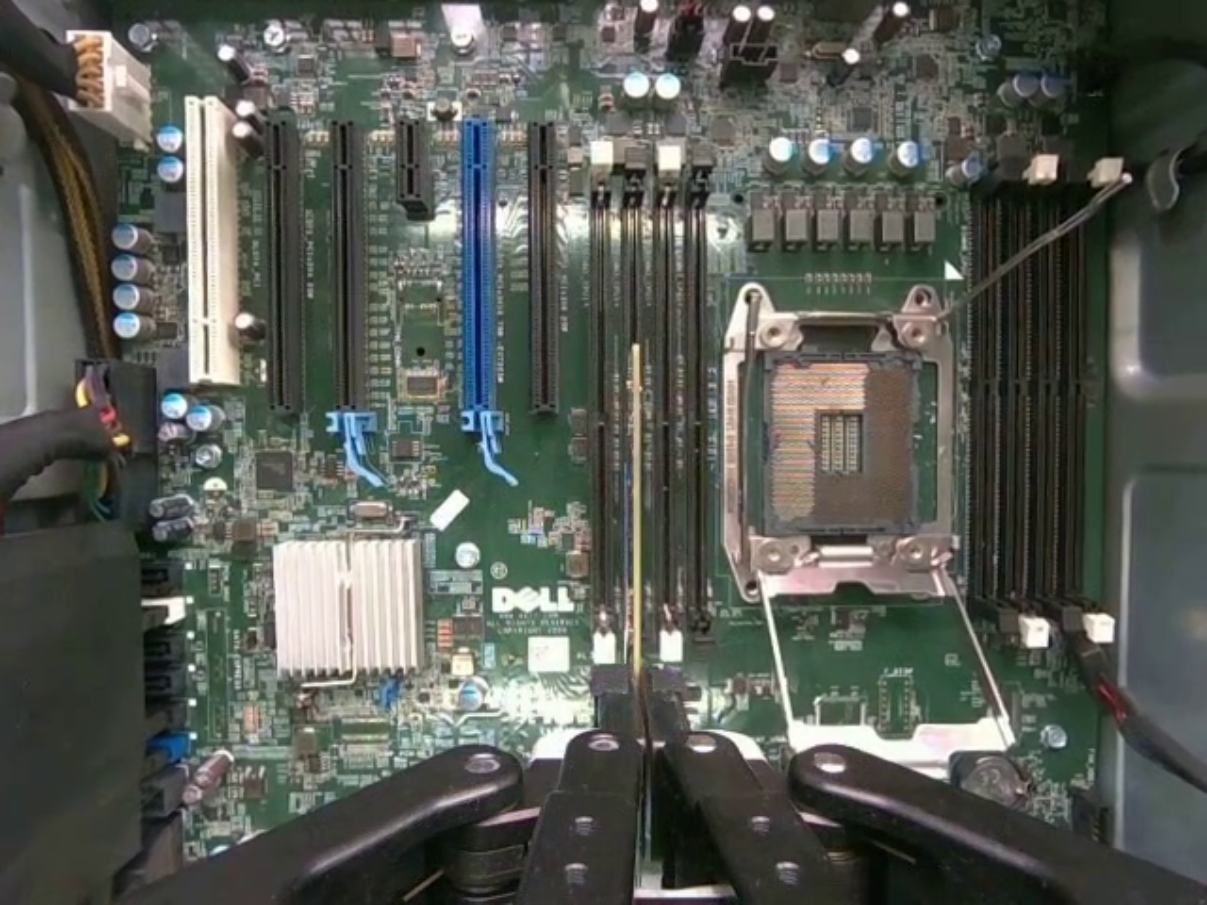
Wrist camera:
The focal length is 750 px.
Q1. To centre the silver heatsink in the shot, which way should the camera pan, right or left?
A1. left

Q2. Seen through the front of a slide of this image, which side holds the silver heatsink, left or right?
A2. left

